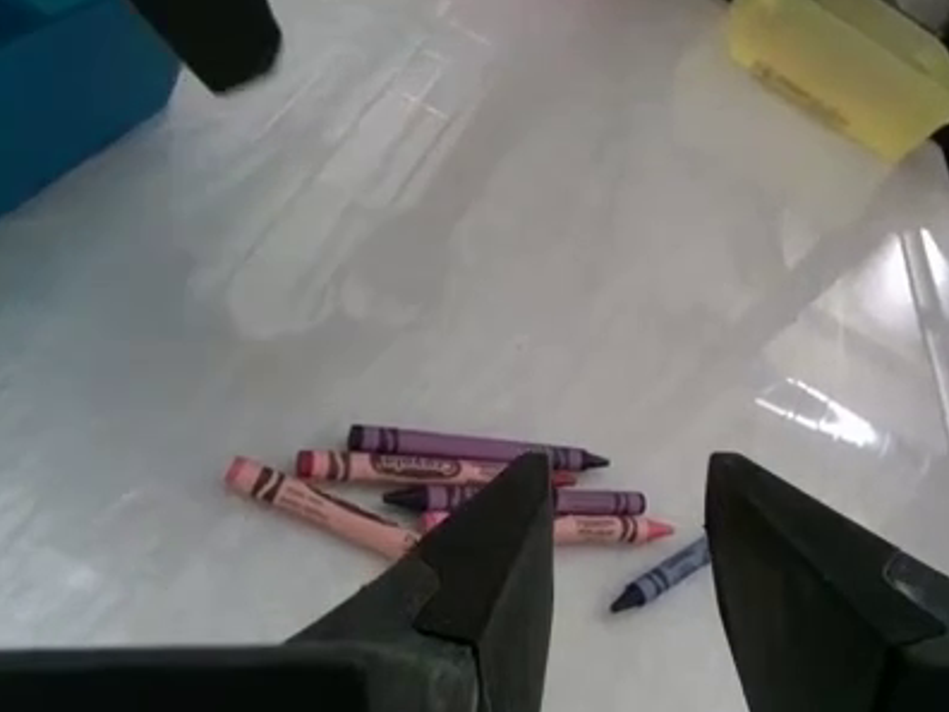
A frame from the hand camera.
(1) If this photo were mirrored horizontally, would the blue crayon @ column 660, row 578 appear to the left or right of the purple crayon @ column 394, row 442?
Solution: left
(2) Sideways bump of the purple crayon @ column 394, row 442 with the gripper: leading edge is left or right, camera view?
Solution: left
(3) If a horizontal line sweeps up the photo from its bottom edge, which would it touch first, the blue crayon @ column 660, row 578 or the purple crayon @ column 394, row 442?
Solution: the blue crayon
